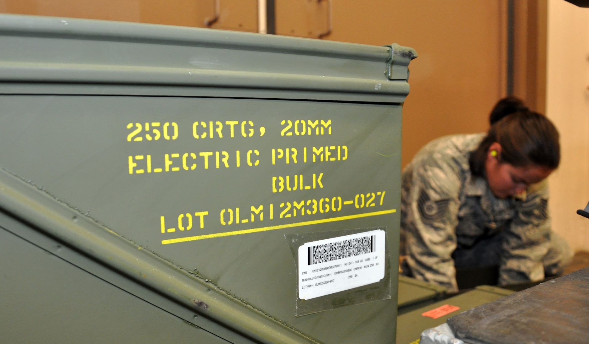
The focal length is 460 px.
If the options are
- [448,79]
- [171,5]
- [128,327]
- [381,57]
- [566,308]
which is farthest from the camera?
[448,79]

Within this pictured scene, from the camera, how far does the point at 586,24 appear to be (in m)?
3.00

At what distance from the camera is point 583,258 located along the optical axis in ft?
9.82

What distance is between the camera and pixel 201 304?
571 mm

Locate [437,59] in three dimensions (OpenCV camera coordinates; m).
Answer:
(0.65, -0.51, 2.11)

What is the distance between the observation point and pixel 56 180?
0.50m

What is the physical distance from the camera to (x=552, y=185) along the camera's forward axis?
2840mm

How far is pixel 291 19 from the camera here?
5.23 feet

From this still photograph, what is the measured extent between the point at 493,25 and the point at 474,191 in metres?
1.18

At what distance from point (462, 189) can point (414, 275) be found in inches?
14.6

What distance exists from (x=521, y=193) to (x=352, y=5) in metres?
0.92

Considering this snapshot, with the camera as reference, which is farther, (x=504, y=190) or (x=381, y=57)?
(x=504, y=190)

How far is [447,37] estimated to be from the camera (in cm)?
214

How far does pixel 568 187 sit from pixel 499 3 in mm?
1309

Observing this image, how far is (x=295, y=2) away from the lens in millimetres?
1597

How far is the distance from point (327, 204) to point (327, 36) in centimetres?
115

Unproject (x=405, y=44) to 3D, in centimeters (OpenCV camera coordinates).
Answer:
(47, -54, 197)

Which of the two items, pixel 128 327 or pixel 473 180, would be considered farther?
pixel 473 180

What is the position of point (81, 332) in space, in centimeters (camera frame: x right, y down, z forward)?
(-24, 18, 52)

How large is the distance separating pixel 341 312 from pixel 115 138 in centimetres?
40

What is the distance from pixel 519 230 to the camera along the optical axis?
182 cm

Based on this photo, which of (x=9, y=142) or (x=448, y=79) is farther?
(x=448, y=79)

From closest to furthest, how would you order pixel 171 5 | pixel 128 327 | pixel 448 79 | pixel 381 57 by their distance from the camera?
pixel 128 327
pixel 381 57
pixel 171 5
pixel 448 79
